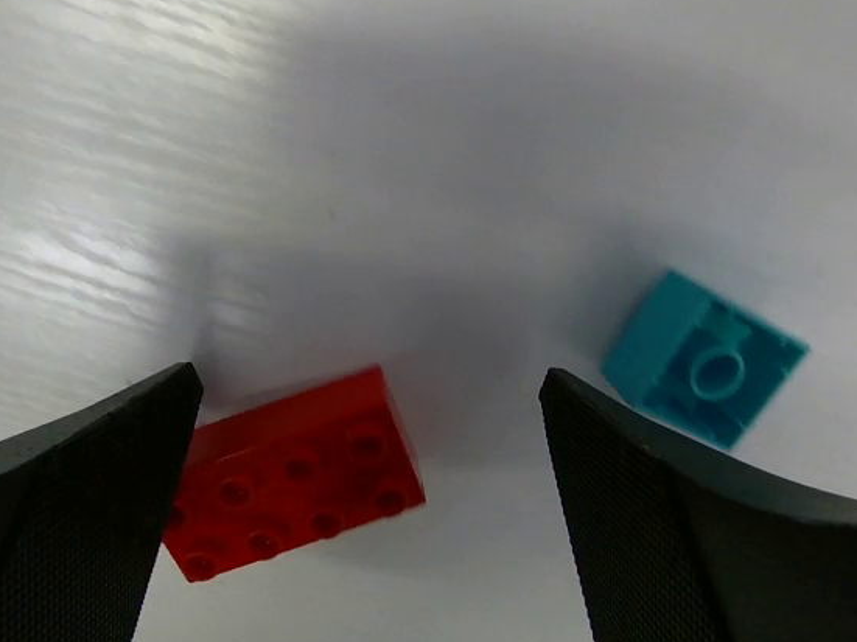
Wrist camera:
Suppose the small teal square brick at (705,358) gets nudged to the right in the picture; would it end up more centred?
no
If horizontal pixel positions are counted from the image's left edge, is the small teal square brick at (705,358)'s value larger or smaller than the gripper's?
larger
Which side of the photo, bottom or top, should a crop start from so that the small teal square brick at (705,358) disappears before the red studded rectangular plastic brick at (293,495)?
top
